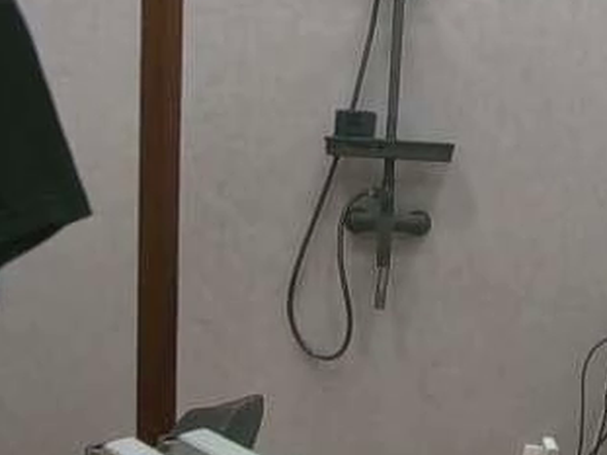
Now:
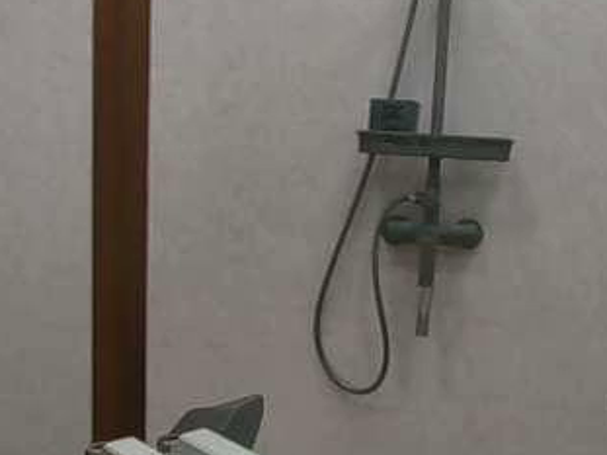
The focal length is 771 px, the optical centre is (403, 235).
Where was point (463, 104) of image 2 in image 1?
[413, 113]
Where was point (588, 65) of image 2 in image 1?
[517, 81]
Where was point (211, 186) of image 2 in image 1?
[198, 183]
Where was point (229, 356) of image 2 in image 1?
[214, 329]
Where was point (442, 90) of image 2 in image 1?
[395, 102]
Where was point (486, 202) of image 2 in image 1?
[433, 196]
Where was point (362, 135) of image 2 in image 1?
[328, 140]
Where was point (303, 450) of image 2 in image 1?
[278, 409]
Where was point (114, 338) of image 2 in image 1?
[154, 294]
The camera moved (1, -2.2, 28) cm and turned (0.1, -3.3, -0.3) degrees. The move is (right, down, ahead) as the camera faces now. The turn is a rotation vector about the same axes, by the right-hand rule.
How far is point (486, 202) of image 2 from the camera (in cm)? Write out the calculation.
Same point in image 1: (433, 196)
Lens distortion: small
Without the rotation = (433, 196) rotated by (-0.1, 3.3, 0.3) degrees = (478, 197)
Parallax in x = 478 - 486 = -8 px, too small to triangulate
Estimated depth ≈ 152.2 cm
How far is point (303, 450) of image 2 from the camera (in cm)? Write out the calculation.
Same point in image 1: (278, 409)
Lens distortion: small
Without the rotation = (278, 409) rotated by (-0.1, 3.3, 0.3) degrees = (322, 409)
Parallax in y = 409 - 450 = -41 px
Pixels from centre = 409 - 235 = 174 px
Depth = (focal length × move down - pixels from centre × move ahead) / parallax = (771 × (-2.2) - 174 × 28) / (-41) = (-1696.2 - 4872) / (-41) = -6568.2 / (-41) = 160.2 cm
